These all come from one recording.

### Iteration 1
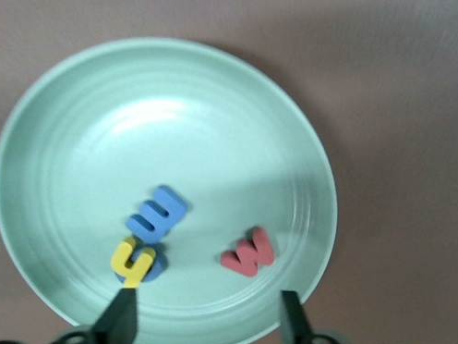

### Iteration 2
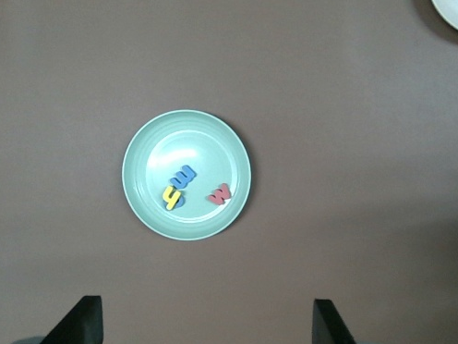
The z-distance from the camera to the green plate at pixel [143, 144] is 22 inches.
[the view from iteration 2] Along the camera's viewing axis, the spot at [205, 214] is 22 inches out.
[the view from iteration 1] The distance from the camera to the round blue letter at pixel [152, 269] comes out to 9 inches.
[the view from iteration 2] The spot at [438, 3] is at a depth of 20 inches.
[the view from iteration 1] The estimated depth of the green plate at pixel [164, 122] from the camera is 8 inches.
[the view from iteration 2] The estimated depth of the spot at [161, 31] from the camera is 22 inches.
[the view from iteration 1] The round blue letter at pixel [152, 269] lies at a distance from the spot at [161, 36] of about 6 inches.
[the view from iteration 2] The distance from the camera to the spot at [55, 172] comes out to 23 inches.
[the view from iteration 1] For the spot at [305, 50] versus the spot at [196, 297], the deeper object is the spot at [196, 297].
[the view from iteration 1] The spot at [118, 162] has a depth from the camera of 9 inches.
